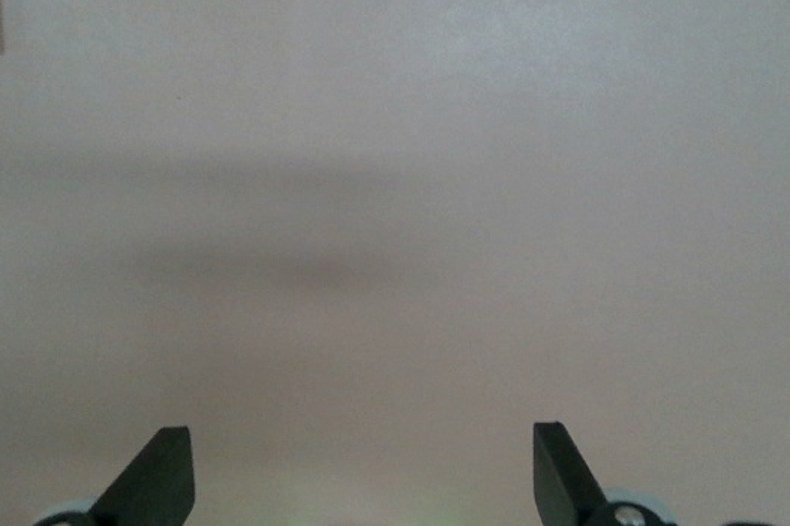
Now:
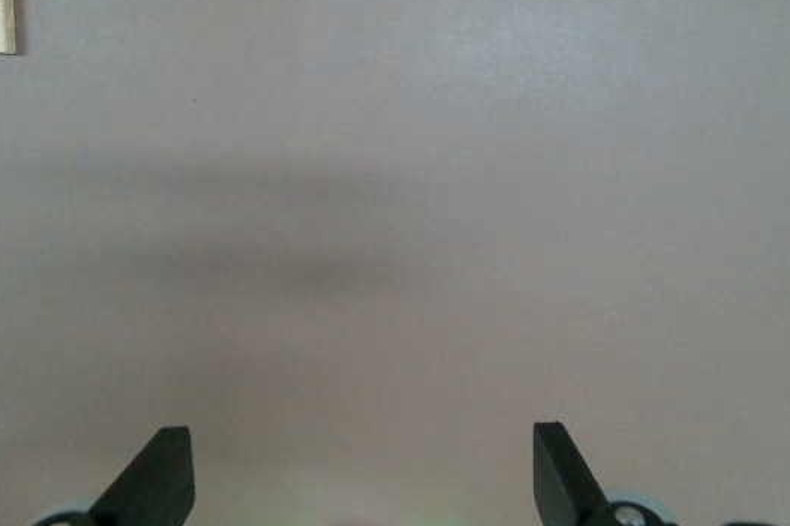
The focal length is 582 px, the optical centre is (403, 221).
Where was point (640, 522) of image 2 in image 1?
on the gripper
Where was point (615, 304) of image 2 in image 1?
[613, 302]
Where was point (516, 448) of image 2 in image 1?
[513, 449]
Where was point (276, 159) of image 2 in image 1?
[263, 157]
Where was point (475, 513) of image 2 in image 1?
[473, 515]
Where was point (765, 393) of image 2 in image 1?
[767, 390]
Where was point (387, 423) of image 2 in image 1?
[382, 425]
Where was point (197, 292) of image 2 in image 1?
[185, 295]
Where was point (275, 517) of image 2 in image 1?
[269, 521]
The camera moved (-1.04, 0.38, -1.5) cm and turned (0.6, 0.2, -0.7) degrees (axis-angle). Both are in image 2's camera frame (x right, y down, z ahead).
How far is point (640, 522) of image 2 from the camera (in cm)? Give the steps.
Same point in image 1: it moves with the camera, so can't triangulate
Depth ≈ 10.2 cm
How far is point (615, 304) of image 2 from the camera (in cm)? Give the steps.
Same point in image 1: (613, 302)
Lens distortion: small
With the camera's turn undone = (613, 302) rotated by (-0.6, -0.2, 0.7) degrees = (610, 311)
Shift in y = 311 − 304 = 7 px, too small to triangulate
Depth ≈ 63.3 cm
